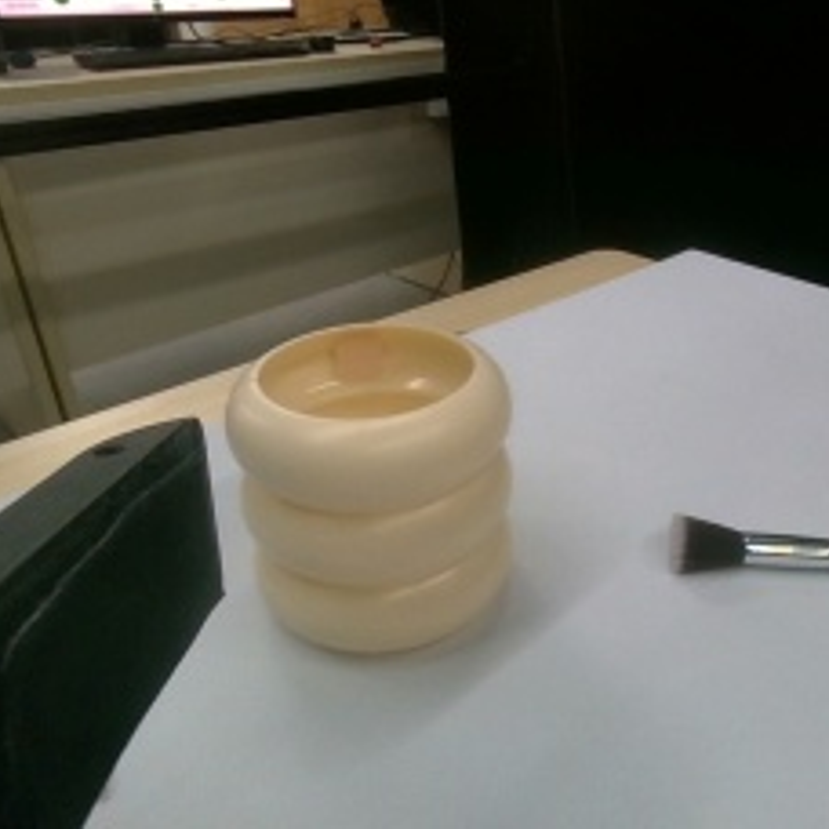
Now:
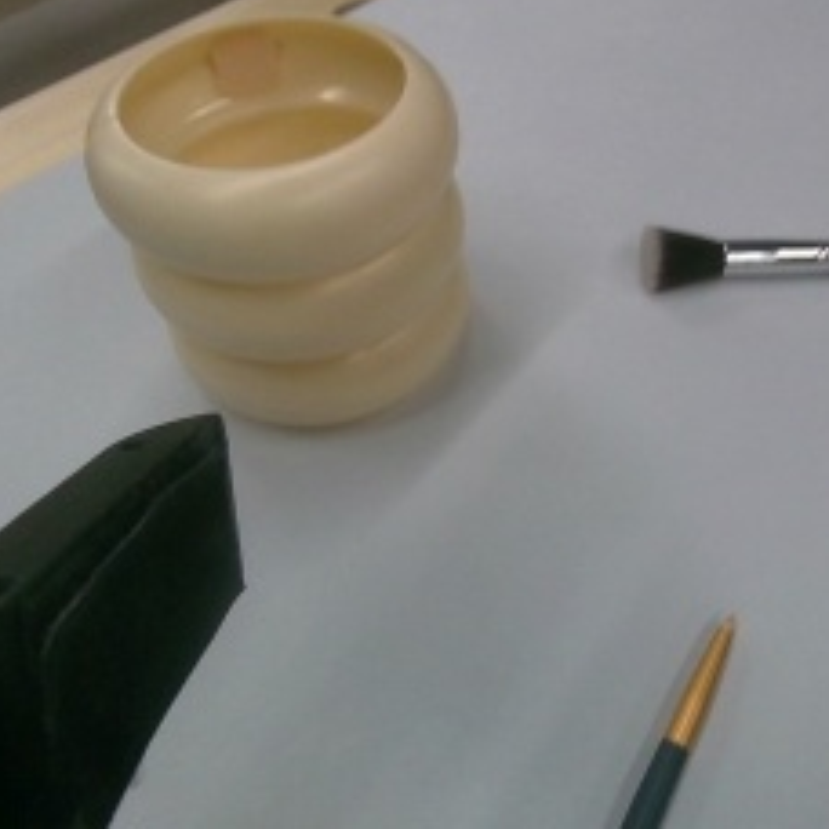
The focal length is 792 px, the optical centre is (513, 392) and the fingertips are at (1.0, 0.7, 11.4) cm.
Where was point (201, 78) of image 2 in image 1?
[324, 363]
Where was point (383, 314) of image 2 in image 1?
[431, 552]
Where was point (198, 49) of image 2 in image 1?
[326, 342]
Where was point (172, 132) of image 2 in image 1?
[295, 397]
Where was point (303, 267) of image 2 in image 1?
[372, 501]
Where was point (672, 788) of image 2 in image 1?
out of view
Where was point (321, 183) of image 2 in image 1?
[396, 435]
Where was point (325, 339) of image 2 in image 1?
[379, 568]
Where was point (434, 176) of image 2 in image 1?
[486, 442]
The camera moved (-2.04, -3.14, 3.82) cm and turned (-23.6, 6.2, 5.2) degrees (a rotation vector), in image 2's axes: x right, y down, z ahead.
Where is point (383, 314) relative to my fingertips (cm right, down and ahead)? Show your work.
In image 1: (431, 552)
Lens distortion: small
Without the rotation = (431, 552) rotated by (23.6, -6.2, -5.2) degrees = (342, 232)
Parallax in y = 232 − 314 = -82 px
Pixels from centre = 232 − 392 = -160 px
Depth = (focal length × move down − pixels from centre × move ahead) / parallax = (792 × (-3.14) − (-160) × 3.82) / (-82) = (-2486.88 − (-611.2)) / (-82) = -1875.68 / (-82) = 22.9 cm
Right of the camera = (x − centre x) × depth / focal length = (383 − 513) × 22.9 / 792 = -3.8 cm
Down from the camera = (y − centre y) × depth / focal length = (314 − 392) × 22.9 / 792 = -2.3 cm
Offset = (right, down, depth) − fingertips = (-3.8, -2.3, 22.9) − (1.0, 0.7, 11.4) = (-4.8, -3.0, 11.5) cm
If I closed now, would that point be between the fingertips? no
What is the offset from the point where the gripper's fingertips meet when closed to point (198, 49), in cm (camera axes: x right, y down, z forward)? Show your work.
In image 1: (326, 342)
Lens distortion: too large to triangulate
Depth by eye ≈ 23.2 cm
Right of the camera ≈ -9.3 cm
Down from the camera ≈ -10.2 cm
Offset = (right, down, depth) − fingertips = (-9.3, -10.2, 23.2) − (1.0, 0.7, 11.4) = (-10.3, -10.9, 11.8) cm
If I closed now, would that point be between the fingertips? no
